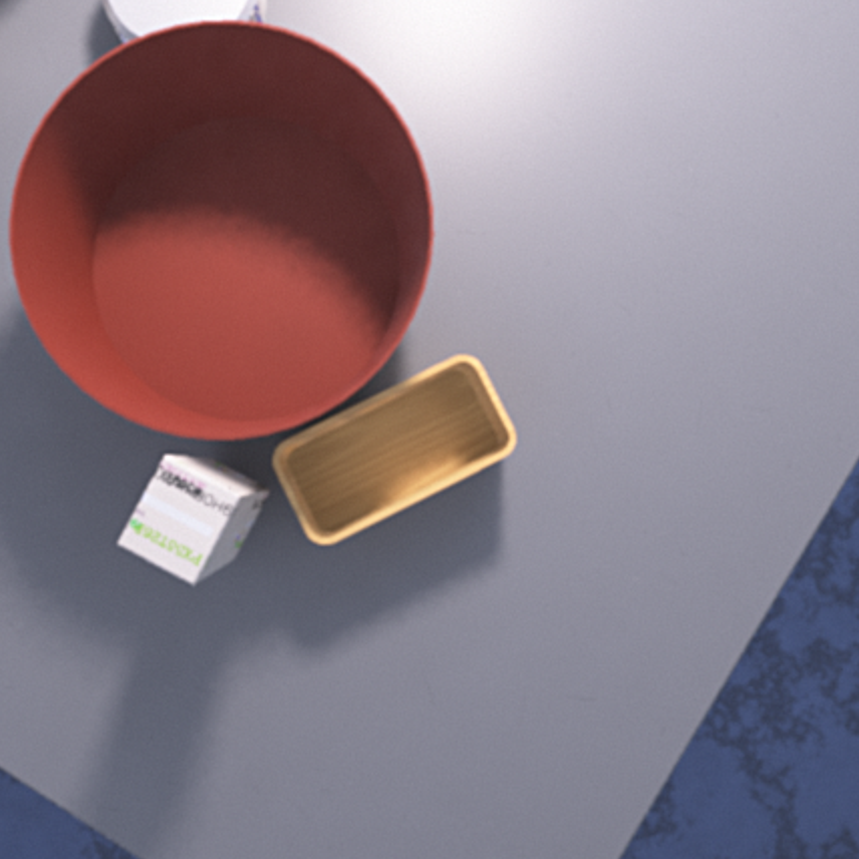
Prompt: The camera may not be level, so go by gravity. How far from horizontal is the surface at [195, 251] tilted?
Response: 0°

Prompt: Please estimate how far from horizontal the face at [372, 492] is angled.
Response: 0°

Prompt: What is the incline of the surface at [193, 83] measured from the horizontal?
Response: 82°

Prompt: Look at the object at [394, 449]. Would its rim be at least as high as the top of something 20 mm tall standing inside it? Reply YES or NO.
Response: YES

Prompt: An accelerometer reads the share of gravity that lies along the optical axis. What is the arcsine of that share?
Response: 86°

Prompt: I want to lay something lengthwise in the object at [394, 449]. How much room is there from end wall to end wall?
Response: 110 mm

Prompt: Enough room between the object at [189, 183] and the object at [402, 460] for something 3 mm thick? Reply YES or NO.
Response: YES

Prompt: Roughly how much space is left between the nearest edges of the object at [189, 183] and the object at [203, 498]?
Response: 9 mm

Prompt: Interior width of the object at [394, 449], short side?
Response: 50 mm

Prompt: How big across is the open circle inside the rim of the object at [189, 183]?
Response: 193 mm

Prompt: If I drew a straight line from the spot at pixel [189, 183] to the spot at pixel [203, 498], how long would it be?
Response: 204 mm

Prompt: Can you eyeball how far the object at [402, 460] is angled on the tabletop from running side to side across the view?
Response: 27°

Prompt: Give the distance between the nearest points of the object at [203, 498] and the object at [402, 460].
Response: 11 mm

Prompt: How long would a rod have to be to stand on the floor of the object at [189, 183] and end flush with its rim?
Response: 82 mm

